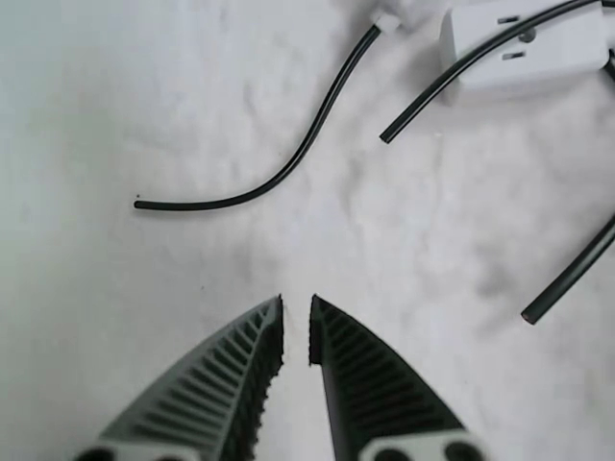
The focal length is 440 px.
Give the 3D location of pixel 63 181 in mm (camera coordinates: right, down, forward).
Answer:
(-91, -17, 169)

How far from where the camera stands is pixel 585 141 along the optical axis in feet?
0.47

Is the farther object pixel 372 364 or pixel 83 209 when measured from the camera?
pixel 83 209

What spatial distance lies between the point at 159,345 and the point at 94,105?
9.4 cm

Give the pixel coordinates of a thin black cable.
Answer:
[289, 163]

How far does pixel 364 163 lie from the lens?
152 millimetres

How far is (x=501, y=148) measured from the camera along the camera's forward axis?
0.14 m

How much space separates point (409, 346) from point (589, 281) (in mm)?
61

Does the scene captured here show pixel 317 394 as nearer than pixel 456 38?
No

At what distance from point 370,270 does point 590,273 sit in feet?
0.23

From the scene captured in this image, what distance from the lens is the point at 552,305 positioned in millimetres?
132

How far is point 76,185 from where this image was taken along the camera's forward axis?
169 millimetres

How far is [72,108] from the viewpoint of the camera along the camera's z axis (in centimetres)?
17.0

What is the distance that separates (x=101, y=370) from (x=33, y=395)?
3.1 cm

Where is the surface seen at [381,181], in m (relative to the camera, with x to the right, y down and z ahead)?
(0.028, -0.015, 0.151)

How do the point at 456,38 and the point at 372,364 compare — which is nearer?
the point at 372,364

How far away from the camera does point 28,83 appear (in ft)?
0.57

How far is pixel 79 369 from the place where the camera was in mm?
167
